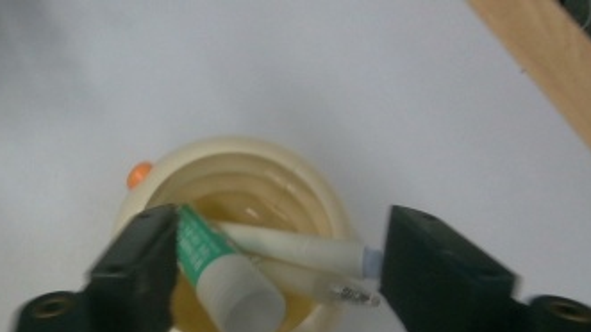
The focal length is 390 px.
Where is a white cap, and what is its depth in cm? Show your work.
Location: (241, 298)
Edges: (216, 324), (263, 277)
Apparent size = √((263 − 216)² + (324 − 277)²) = 66 px
True size ≈ 2.3 cm
Depth = focal length × true size ÷ apparent size = 390 × 2.3 ÷ 66 = 13.6 cm
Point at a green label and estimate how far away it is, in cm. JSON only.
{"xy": [202, 243], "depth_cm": 15.5}
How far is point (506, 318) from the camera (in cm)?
6.7
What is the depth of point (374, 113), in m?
0.281
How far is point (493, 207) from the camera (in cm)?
26.7
